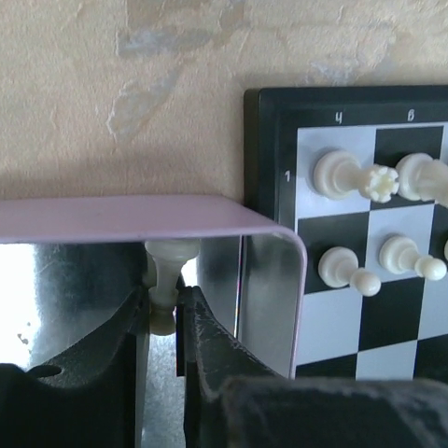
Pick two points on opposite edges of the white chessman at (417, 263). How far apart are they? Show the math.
True size ~ 2.5 cm
Edge pixels: (382, 246), (443, 277)
Apparent size = sqrt((443 - 382)**2 + (277 - 246)**2) = 68 px
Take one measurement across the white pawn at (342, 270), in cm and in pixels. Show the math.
True size ~ 2.3 cm
Edge pixels: (325, 253), (367, 296)
Apparent size = sqrt((367 - 325)**2 + (296 - 253)**2) = 60 px
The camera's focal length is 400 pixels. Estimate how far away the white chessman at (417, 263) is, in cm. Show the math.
Distance from the camera = focal length * true size / apparent size = 400 * 2.5 / 68 = 14.7 cm
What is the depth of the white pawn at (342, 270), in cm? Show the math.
Distance from the camera = focal length * true size / apparent size = 400 * 2.3 / 60 = 15.3 cm
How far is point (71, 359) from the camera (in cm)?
7.9
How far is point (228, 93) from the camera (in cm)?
14.8
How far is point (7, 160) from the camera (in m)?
0.134
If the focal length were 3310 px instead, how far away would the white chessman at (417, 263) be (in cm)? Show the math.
Distance from the camera = focal length * true size / apparent size = 3310 * 2.5 / 68 = 121.7 cm
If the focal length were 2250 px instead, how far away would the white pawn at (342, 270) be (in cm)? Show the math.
Distance from the camera = focal length * true size / apparent size = 2250 * 2.3 / 60 = 86.2 cm
